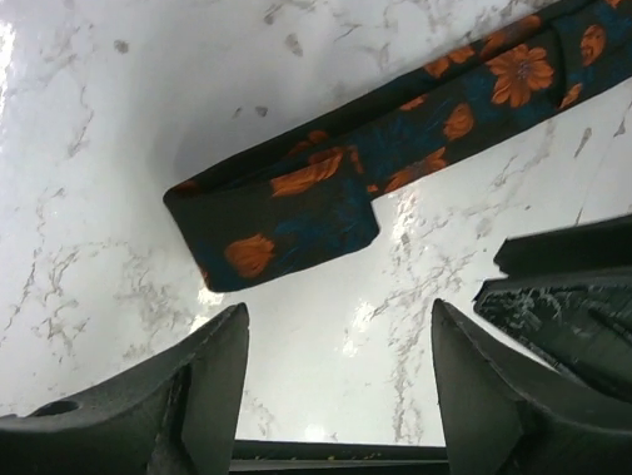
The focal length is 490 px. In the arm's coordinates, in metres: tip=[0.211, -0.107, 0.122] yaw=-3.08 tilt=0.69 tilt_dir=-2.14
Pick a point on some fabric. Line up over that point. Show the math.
Fabric: pixel (280, 208)
Spot straight below the gripper: (274, 253)
Gap right in the picture ≈ 0.003 m
Gap up in the picture ≈ 0.018 m
Picture right, in the arm's axes = (cos(yaw), sin(yaw)) = (cos(-3.08), sin(-3.08)) = (-0.998, -0.062)
Picture up, in the arm's axes = (-sin(yaw), cos(yaw)) = (0.062, -0.998)
Move = gap right × picture right + gap up × picture up = 0.003 × (-0.998, -0.062) + 0.018 × (0.062, -0.998) = (-0.002, -0.018) m
New position = tip + move = (0.211, -0.107) + (-0.002, -0.018) = (0.209, -0.125) m
Distance to move = √((-0.002)² + (-0.018)²) = 0.018 m
Lined up before the move (within 0.02 m)? 0.018 < 0.02, so yes
